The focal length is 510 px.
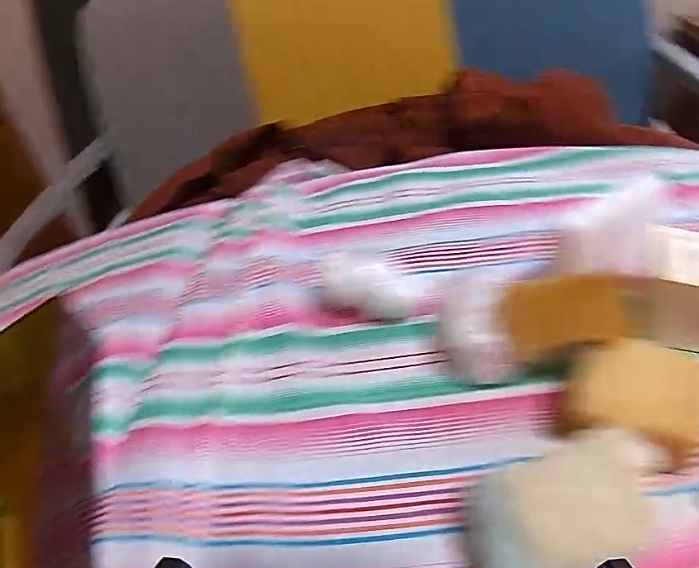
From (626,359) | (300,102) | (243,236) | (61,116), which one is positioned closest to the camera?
(626,359)

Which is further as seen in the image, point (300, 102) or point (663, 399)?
point (300, 102)

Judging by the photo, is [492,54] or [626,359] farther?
[492,54]

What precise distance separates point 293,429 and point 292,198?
0.789ft

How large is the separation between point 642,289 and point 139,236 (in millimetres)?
459

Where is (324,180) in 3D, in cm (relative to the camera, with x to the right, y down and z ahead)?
(-2.4, -9.8, 47.5)

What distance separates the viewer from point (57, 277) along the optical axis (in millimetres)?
504

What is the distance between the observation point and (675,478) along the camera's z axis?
0.19m

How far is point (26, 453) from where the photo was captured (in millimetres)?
306

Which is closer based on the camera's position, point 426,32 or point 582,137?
point 582,137

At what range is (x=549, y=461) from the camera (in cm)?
17.2

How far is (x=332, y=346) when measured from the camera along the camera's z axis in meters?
0.30

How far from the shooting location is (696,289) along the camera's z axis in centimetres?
21.9

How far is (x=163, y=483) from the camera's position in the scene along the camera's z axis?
0.806 ft

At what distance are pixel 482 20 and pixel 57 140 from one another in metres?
1.25

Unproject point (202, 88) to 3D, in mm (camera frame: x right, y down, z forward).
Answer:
(-295, -409, 953)

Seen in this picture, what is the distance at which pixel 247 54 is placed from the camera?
2.972 feet

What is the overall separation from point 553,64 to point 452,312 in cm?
76.2

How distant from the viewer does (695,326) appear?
0.23 m

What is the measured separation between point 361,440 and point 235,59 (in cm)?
88.2

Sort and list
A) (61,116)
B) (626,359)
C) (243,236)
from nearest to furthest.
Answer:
(626,359)
(243,236)
(61,116)

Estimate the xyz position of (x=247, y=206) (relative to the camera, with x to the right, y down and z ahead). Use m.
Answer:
(-0.093, -0.074, 0.464)

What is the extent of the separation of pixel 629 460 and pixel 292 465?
0.522 ft
